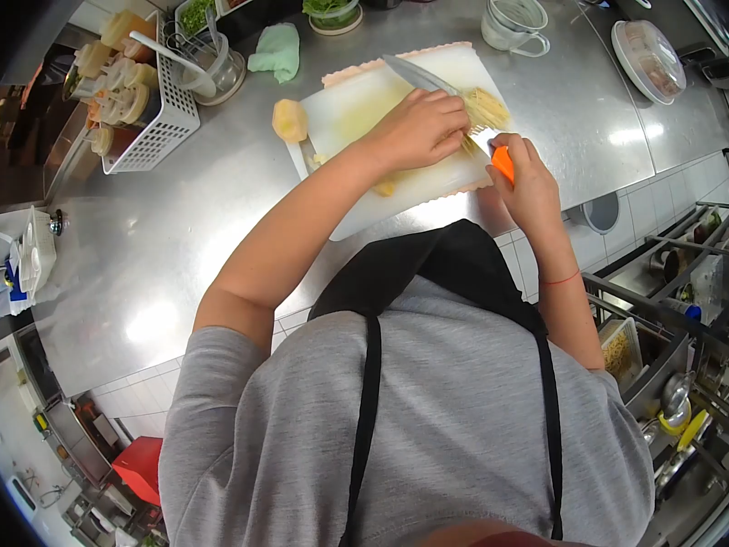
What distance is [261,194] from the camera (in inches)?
15.01

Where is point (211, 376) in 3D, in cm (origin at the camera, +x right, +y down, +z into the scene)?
(-10.7, 7.1, 16.5)

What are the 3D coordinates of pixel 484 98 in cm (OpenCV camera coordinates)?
(16.1, -24.4, 30.5)

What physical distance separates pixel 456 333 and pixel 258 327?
0.524 feet

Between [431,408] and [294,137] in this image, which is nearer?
[431,408]

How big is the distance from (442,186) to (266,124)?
278 millimetres

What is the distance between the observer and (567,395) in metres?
0.132

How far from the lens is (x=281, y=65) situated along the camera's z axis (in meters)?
0.315

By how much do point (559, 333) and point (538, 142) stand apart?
286mm

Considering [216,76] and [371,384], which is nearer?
[371,384]

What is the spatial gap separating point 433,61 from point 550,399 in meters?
0.433

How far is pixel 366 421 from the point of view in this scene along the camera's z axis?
0.443 feet

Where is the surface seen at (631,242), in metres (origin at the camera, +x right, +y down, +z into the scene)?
(1.602, -0.196, 1.101)

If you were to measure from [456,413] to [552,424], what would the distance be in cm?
6.3

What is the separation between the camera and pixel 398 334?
0.180 metres

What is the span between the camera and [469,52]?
307mm

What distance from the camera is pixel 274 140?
0.367 m

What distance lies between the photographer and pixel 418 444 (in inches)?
4.96

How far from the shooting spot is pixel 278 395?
0.141 meters

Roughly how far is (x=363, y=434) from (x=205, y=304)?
177mm
